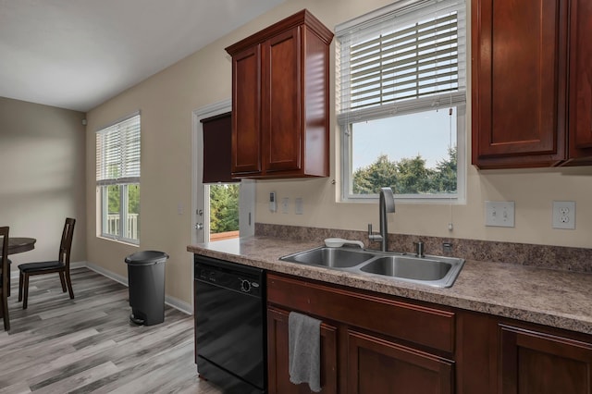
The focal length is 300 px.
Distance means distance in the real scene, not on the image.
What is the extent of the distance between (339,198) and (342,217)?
153 mm

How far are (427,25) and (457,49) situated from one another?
0.26 metres

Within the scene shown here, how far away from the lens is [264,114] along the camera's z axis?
217 cm

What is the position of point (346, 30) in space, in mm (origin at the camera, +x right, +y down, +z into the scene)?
(354, -1165, 2133)

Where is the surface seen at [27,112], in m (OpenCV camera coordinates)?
(-4.30, -1.36, 4.87)

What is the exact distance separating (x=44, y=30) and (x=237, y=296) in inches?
121

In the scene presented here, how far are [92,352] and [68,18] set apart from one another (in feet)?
9.28

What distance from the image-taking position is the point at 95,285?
14.4 ft

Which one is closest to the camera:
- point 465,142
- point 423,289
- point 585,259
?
point 423,289

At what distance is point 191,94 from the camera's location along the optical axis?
130 inches

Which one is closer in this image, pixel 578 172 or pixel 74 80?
pixel 578 172

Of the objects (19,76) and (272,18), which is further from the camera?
(19,76)

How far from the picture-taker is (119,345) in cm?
262

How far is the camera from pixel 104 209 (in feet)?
17.0

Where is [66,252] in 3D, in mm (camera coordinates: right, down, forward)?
(-2895, 693, 3830)

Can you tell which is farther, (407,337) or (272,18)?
(272,18)

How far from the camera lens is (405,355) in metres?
1.18

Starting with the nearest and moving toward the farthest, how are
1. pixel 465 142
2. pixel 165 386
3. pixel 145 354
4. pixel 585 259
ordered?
pixel 585 259
pixel 465 142
pixel 165 386
pixel 145 354

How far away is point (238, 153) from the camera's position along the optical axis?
2367 mm

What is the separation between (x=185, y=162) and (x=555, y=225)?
3.17 m

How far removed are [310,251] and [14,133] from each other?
5456mm

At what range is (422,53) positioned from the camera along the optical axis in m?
1.86

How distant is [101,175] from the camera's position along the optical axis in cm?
514
